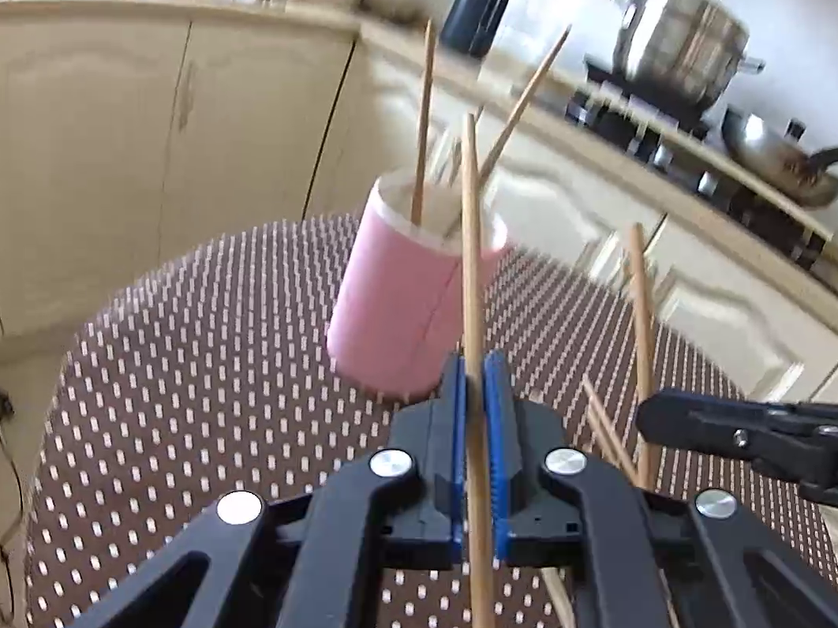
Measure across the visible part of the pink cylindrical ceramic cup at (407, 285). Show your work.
True span: about 12.9 cm
Endpoints: (376, 391), (438, 186)
Apparent span = sqrt((438 - 376)^2 + (391 - 186)^2) = 214 px
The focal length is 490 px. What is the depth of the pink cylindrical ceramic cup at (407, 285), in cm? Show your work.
Depth = focal length * true span / apparent span = 490 * 12.9 / 214 = 29.5 cm
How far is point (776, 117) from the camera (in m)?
1.056
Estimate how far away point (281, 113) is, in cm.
100.4
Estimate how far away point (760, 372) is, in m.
0.705
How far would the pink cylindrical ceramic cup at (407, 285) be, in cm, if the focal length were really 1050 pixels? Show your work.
Depth = focal length * true span / apparent span = 1050 * 12.9 / 214 = 63.3 cm
